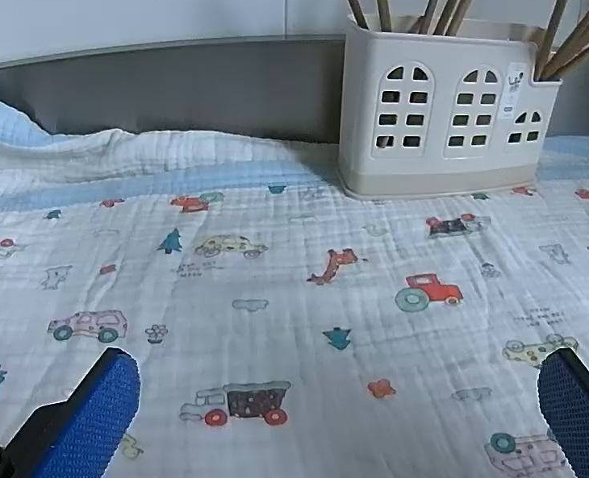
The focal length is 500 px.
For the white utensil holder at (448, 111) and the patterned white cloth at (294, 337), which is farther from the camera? white utensil holder
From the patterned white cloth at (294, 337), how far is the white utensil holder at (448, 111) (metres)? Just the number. 0.215
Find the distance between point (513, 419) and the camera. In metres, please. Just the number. 0.230
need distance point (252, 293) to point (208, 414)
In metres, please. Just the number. 0.095
